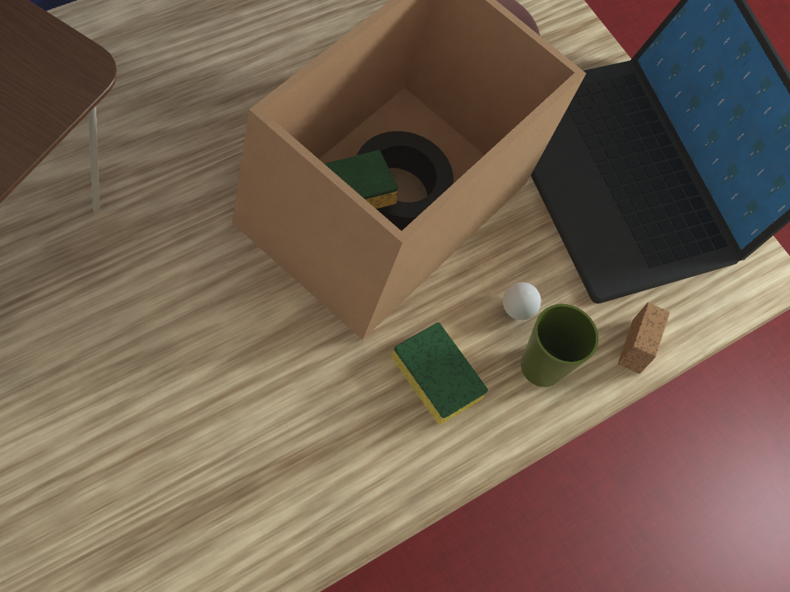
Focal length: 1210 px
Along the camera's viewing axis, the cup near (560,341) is 4 feet out.
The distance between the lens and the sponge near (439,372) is 4 feet.
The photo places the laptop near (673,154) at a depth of 5 feet.
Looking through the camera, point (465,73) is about 5 feet away.
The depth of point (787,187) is 5 feet.
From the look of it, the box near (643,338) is 4 feet from the camera.
